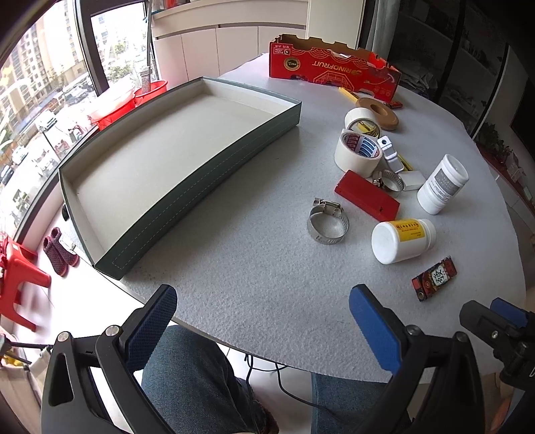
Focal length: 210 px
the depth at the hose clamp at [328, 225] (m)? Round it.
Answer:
0.18 metres.
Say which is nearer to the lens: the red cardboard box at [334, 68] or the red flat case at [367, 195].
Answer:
The red flat case.
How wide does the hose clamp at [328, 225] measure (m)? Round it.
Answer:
0.04 metres.
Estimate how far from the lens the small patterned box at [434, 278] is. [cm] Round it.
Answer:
14 centimetres.
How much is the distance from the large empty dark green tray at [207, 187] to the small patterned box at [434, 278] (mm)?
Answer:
230 millimetres.
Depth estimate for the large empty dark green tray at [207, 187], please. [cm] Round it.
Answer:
18 centimetres.
